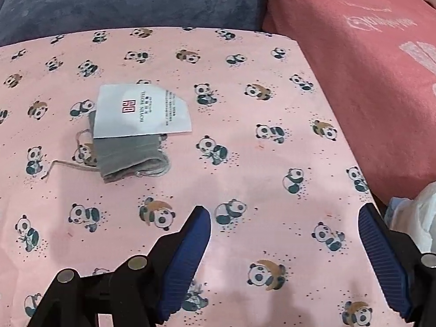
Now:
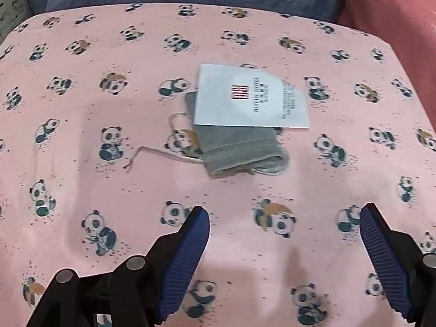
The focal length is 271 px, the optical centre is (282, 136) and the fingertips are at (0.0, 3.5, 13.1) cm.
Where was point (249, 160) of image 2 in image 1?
[130, 164]
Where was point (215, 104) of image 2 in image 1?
[108, 119]
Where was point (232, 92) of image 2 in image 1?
[122, 107]
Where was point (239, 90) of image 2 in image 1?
[128, 104]
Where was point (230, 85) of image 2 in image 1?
[121, 101]
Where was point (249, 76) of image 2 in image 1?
[137, 91]
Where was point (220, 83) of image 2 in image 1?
[113, 100]
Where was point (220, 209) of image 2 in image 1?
[112, 207]
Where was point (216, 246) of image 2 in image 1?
[107, 239]
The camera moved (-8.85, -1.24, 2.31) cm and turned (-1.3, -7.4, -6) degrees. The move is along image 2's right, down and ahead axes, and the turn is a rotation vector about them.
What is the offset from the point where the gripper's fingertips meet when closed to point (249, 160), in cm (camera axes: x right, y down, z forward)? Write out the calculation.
Match in image 1: (130, 164)
Lens distortion: too large to triangulate
Depth by eye ≈ 22.3 cm
Right of the camera = (x - centre x) · depth / focal length = (249 - 282) · 22.3 / 271 = -2.7 cm
Down from the camera = (y - centre y) · depth / focal length = (160 - 136) · 22.3 / 271 = 2.0 cm
From the fingertips = (right, down, depth) - fingertips = (-2.7, 2.0, 22.3) - (0.0, 3.5, 13.1) = (-2.7, -1.5, 9.2) cm
Between the fingers? no
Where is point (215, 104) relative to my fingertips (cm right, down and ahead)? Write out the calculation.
Match in image 1: (108, 119)
Lens distortion: too large to triangulate
Depth by eye ≈ 24.9 cm
Right of the camera ≈ -6.4 cm
Down from the camera ≈ -3.0 cm
From the fingertips = (right, down, depth) - fingertips = (-6.4, -3.0, 24.9) - (0.0, 3.5, 13.1) = (-6.4, -6.5, 11.8) cm
Between the fingers? no
